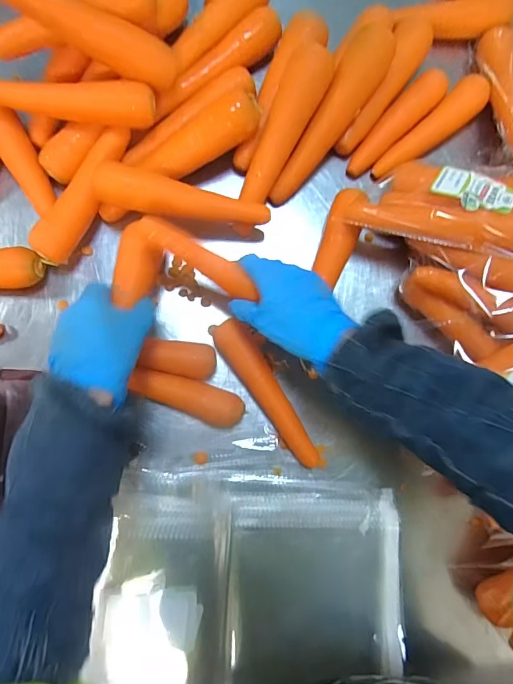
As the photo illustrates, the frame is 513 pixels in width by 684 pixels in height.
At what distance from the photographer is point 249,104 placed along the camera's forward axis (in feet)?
1.460

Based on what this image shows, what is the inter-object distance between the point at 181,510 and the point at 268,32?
0.547 m

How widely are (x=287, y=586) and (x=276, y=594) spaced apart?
0.049ft

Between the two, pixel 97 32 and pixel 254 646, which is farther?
pixel 254 646

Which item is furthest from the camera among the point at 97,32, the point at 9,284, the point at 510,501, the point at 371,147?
the point at 371,147

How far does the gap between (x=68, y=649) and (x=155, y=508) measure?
0.500 ft

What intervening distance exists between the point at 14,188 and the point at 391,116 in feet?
1.469

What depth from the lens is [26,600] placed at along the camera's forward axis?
0.264m

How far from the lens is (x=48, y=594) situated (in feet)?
0.892

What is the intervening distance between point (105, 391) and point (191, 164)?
274 mm

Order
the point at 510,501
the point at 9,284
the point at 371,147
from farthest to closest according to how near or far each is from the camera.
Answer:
the point at 371,147 → the point at 9,284 → the point at 510,501

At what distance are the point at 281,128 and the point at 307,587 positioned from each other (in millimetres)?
509

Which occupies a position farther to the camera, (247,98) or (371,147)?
(371,147)

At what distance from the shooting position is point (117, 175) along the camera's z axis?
43.0cm

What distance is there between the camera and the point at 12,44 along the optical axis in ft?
1.430

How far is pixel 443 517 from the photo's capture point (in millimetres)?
557

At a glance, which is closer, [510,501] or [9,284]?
[510,501]

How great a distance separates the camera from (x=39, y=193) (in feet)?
1.523

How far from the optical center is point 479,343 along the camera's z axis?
443 millimetres

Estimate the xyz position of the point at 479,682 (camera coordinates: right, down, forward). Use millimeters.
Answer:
(264, 404, 497)

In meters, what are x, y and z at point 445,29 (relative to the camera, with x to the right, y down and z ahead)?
(0.231, -0.381, 0.511)

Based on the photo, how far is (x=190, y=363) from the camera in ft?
1.470

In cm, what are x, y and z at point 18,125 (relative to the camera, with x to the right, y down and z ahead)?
(-26.3, -23.9, 46.3)
